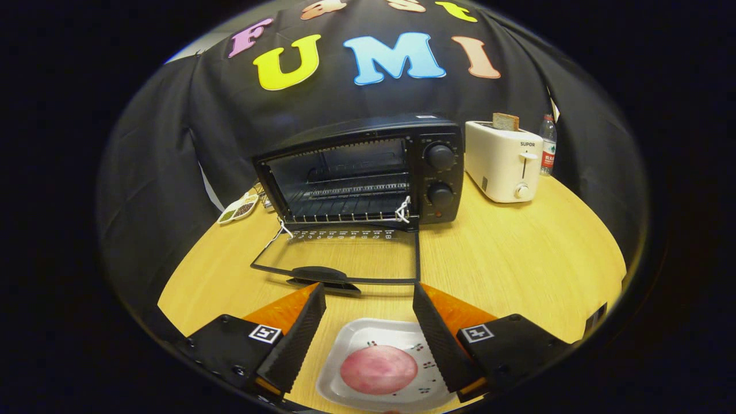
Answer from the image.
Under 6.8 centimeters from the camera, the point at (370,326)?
no
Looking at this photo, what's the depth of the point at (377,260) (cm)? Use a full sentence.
The estimated depth of the point at (377,260) from the camera is 24.6 centimeters.
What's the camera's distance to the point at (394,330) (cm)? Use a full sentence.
Relative to the camera, the point at (394,330) sits at a depth of 15.7 centimeters.
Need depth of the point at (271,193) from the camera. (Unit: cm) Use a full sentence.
Relative to the camera, the point at (271,193) sits at a depth of 24.9 centimeters.
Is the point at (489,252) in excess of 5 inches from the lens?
yes
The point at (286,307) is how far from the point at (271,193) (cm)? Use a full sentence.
The segment joining the point at (271,193) and the point at (286,307) has a length of 21.0 centimeters.
